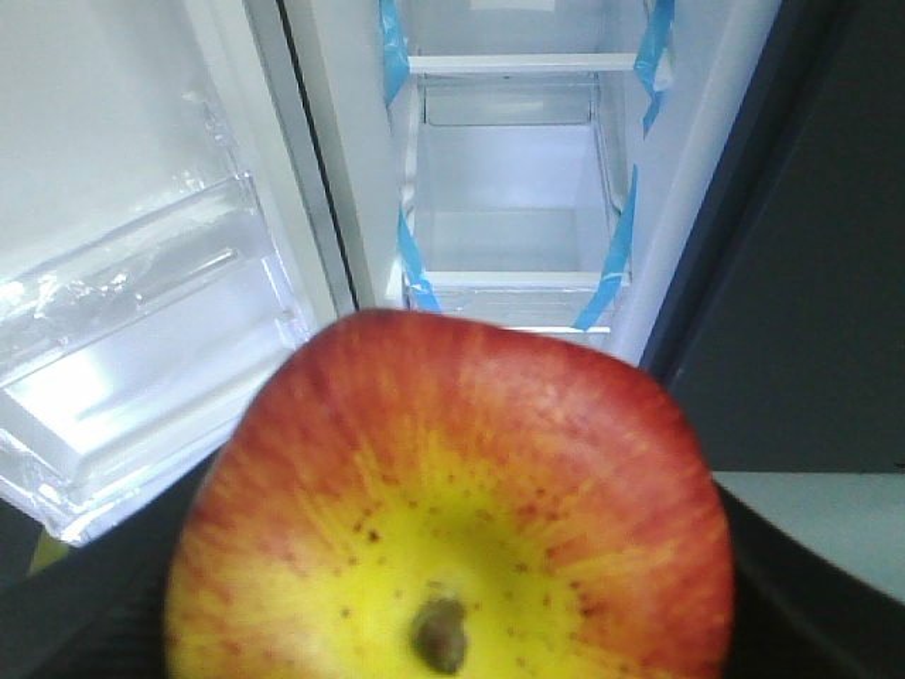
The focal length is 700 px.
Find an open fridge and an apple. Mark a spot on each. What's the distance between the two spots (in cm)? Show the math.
Open fridge: at (509, 170), depth ≈ 122.3 cm
Apple: at (454, 494), depth ≈ 7.8 cm
Difference in the image plane ≈ 29.3 cm
Depth difference = 122.3 - 7.8 = 114.5 cm
Total distance = √(difference in the image plane² + depth difference²) = √(29.3² + 114.5²) = 118.2 cm
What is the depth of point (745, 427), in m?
1.010
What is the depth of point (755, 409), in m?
0.957
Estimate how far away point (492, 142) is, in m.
1.173
